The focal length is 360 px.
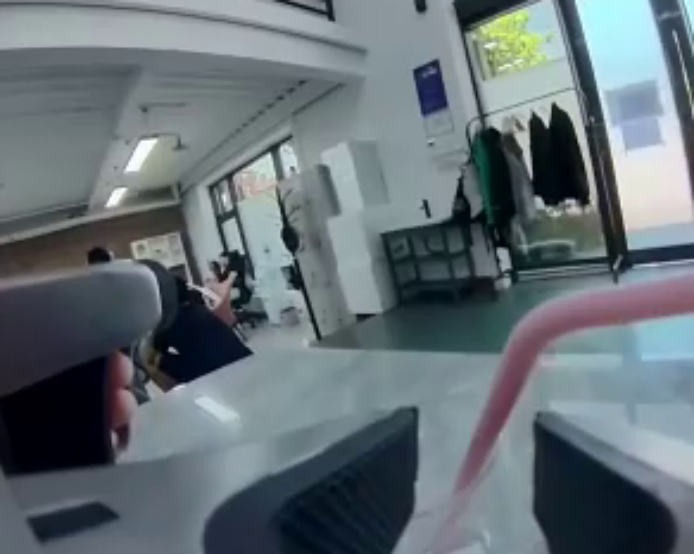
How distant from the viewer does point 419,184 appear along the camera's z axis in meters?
3.193

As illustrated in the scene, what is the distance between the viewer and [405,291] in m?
3.573

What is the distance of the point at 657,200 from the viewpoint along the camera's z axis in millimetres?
1984

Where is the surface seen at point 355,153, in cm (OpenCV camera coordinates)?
(4.1, -117.9, 339.1)

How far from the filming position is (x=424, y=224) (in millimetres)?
3247

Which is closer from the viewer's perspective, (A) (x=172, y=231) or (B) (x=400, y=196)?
(B) (x=400, y=196)

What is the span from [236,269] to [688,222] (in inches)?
228.18

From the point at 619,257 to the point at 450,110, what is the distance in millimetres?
1878

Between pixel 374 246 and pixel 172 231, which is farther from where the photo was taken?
pixel 172 231

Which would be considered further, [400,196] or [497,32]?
[400,196]

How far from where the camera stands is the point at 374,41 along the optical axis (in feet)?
10.142

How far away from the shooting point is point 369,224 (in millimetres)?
3460

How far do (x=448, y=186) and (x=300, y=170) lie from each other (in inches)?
81.77

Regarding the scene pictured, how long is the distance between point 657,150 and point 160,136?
465.7 centimetres

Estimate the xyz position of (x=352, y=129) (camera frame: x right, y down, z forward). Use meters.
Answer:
(0.004, -1.511, 3.600)

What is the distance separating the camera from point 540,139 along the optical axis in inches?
85.21

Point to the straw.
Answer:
(507, 388)

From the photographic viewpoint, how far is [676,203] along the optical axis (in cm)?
187.9
